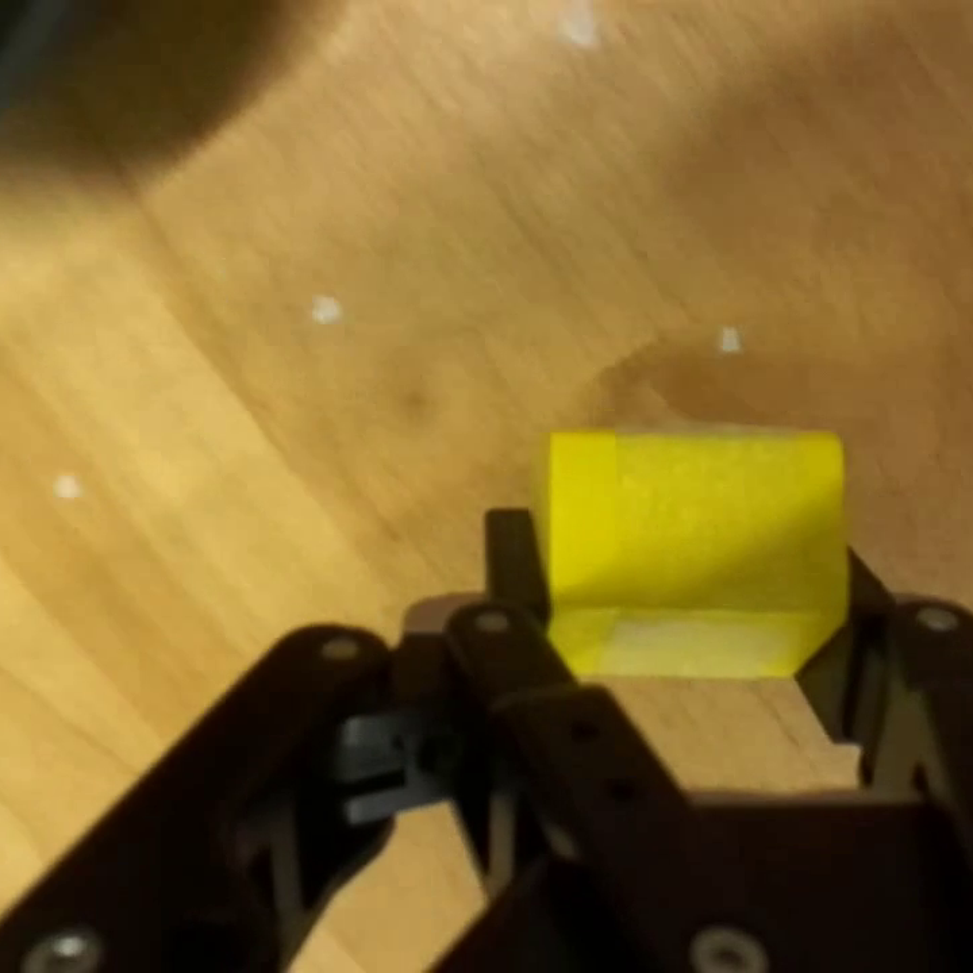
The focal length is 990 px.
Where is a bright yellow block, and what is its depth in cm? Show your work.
Position in the image: (695, 519)
Edge pixels: (541, 556), (848, 553)
Size in pixels = sqrt((848 - 541)**2 + (556 - 553)**2) = 307 px
Real size ~ 4.3 cm
Distance from the camera = focal length * real size / size in pixels = 990 * 4.3 / 307 = 13.9 cm
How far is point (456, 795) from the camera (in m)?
0.122
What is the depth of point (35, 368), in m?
0.217
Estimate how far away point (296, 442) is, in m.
0.215
